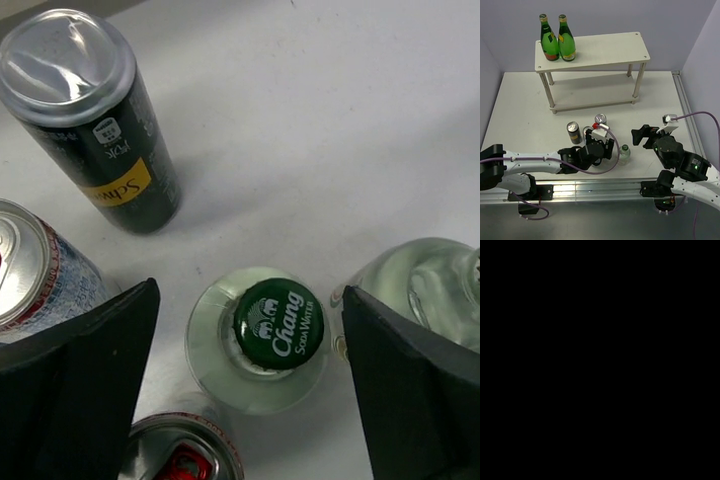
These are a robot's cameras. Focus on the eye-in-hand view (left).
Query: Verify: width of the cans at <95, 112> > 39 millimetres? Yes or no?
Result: Yes.
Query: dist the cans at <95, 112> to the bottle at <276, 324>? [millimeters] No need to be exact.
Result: 111 millimetres.
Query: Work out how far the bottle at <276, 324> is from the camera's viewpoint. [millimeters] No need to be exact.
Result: 113 millimetres.
